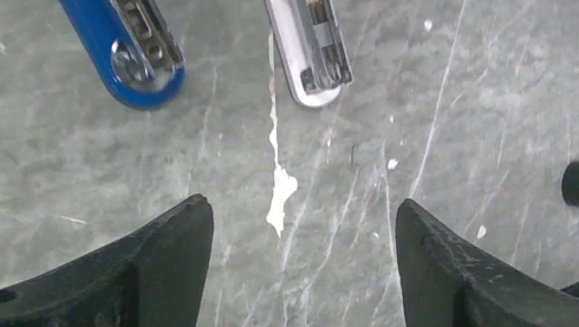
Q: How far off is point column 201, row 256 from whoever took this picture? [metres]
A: approx. 0.137 metres
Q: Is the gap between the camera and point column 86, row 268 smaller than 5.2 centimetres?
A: no
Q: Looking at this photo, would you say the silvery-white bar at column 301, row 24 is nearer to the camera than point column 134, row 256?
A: no
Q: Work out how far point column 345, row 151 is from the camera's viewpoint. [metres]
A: approx. 0.305 metres
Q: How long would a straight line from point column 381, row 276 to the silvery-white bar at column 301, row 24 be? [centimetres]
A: approx. 16.8 centimetres
